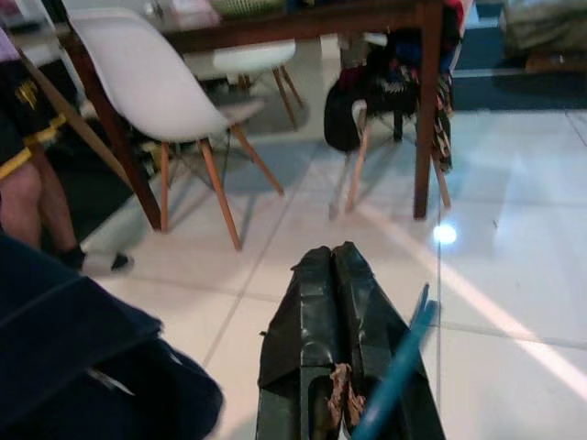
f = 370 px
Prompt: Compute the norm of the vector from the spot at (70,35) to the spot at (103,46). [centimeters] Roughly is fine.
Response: 14 cm

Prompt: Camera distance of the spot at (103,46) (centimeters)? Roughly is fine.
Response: 91 cm

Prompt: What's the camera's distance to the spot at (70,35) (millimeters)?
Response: 973 mm

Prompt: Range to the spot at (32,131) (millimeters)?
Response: 966 mm

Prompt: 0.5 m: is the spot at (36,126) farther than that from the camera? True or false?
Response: true

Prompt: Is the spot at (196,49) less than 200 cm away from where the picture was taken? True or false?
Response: true

